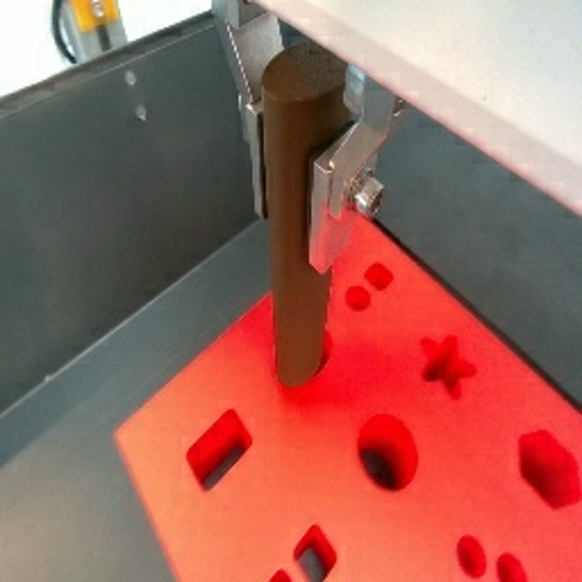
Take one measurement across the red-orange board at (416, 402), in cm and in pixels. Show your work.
True size ≈ 26.9 cm
Edges: (148, 402), (564, 402)
Apparent size = 564 − 148 = 416 px
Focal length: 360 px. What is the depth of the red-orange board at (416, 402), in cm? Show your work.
Depth = focal length × true size ÷ apparent size = 360 × 26.9 ÷ 416 = 23.3 cm
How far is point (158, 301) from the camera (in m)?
0.325
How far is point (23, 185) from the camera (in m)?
0.236
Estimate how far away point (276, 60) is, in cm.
11.7
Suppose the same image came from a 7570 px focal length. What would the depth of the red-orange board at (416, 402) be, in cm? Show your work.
Depth = focal length × true size ÷ apparent size = 7570 × 26.9 ÷ 416 = 489.5 cm
